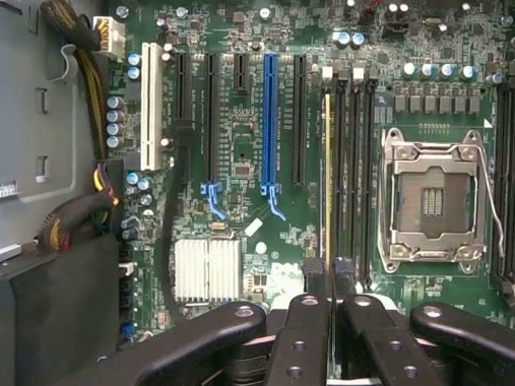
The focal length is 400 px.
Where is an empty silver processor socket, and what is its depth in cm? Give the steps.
Pixel: (434, 198)
Edges: (431, 261), (433, 142)
Apparent span = √((433 − 431)² + (261 − 142)²) = 119 px
True span ≈ 8.4 cm
Distance from the camera = focal length × true span / apparent span = 400 × 8.4 / 119 = 28.2 cm
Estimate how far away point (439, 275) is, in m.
0.29
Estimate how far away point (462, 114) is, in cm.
28.2
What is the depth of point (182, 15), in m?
0.28
